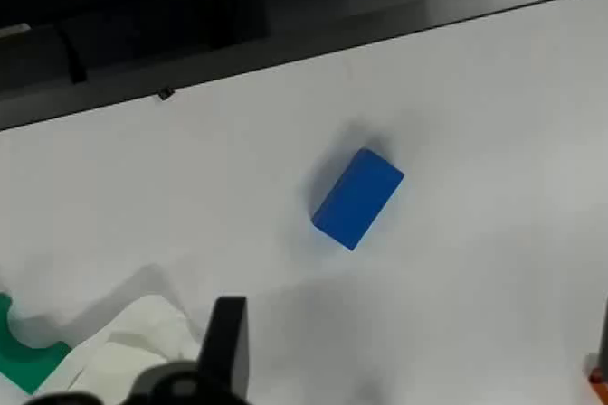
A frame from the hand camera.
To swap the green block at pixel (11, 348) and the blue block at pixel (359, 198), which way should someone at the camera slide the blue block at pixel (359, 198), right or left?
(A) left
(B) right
(A)
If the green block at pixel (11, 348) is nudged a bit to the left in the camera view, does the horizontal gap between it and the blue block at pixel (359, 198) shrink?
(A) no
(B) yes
(A)
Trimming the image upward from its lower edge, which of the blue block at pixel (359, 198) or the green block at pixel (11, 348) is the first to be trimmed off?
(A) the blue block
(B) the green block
(B)
